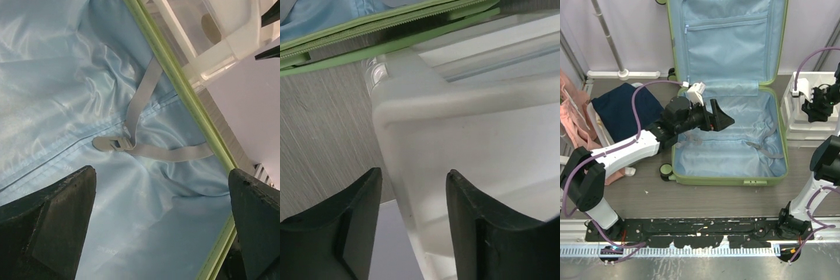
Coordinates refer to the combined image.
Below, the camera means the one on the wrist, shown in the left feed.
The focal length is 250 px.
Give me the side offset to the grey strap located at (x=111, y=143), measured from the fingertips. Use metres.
0.079 metres left
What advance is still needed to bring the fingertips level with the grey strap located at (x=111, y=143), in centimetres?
approximately 15.9 centimetres
